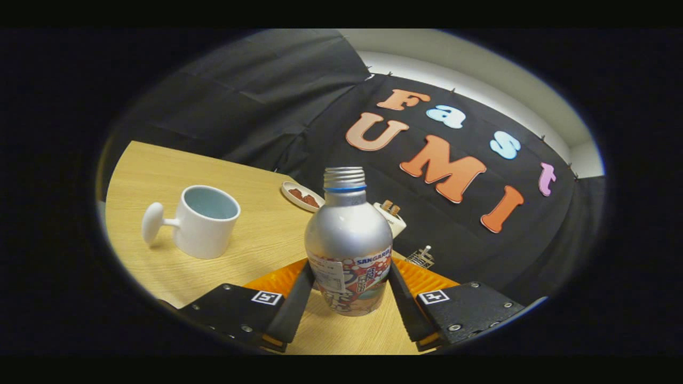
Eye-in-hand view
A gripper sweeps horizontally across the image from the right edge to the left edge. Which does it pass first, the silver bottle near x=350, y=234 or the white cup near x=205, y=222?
the silver bottle
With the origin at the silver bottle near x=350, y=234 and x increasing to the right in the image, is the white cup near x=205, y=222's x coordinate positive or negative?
negative
